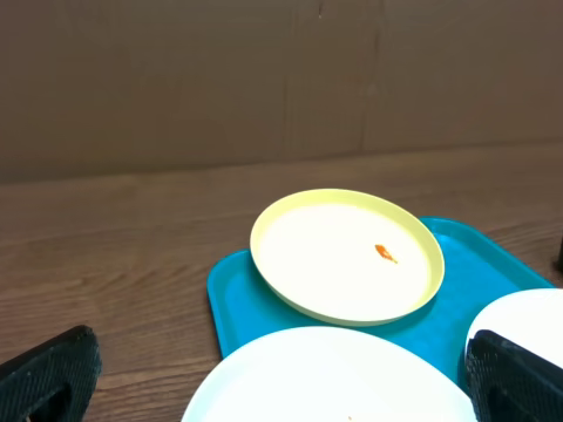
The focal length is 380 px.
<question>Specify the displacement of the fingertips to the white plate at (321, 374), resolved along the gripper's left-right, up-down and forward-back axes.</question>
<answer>right: 2.7cm / down: 14.2cm / forward: 11.4cm</answer>
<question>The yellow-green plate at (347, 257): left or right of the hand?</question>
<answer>right</answer>
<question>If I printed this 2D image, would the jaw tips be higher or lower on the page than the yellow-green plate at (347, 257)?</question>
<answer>lower</answer>
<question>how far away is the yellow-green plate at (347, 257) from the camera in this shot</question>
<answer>38.6cm</answer>
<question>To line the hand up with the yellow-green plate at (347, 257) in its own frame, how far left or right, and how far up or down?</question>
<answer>right: 6.6cm / down: 13.9cm</answer>
